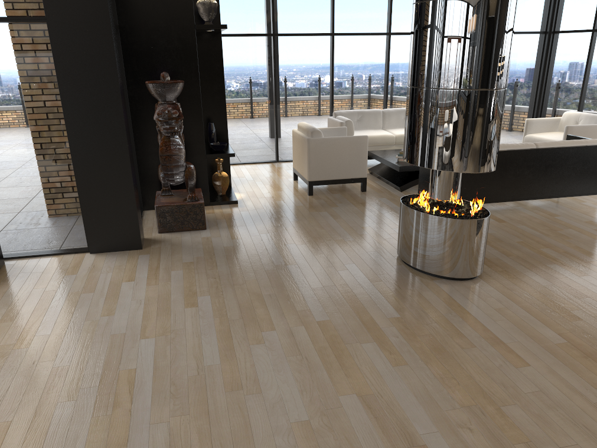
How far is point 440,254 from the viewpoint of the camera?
424 cm

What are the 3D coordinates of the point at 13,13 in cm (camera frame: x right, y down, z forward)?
(-231, -170, 443)

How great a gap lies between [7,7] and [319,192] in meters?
4.03

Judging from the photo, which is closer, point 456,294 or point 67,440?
point 67,440

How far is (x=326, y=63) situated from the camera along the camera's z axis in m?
9.04

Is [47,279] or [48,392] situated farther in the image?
[47,279]

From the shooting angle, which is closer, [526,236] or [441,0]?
[441,0]

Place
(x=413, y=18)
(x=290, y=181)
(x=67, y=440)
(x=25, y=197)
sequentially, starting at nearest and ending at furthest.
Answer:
(x=67, y=440)
(x=413, y=18)
(x=25, y=197)
(x=290, y=181)

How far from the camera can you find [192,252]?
501 cm

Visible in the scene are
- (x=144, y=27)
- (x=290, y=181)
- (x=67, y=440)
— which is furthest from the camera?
(x=290, y=181)

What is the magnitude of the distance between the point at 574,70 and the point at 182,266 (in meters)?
8.19

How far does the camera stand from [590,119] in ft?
25.9

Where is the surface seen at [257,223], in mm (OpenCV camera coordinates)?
(-456, 0, 5857)

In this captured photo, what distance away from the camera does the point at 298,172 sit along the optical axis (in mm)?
7520

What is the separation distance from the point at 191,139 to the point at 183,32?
116 cm

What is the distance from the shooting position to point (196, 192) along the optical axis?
5977 millimetres

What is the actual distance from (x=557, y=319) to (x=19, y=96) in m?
4.66

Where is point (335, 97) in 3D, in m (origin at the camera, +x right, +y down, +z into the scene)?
(0.64, -2.17, 9.24)

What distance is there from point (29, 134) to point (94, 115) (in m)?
0.61

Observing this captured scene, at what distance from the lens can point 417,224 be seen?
4353 millimetres

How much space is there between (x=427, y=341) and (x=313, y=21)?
6809mm

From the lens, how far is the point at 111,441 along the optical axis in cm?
247

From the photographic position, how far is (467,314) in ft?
12.1
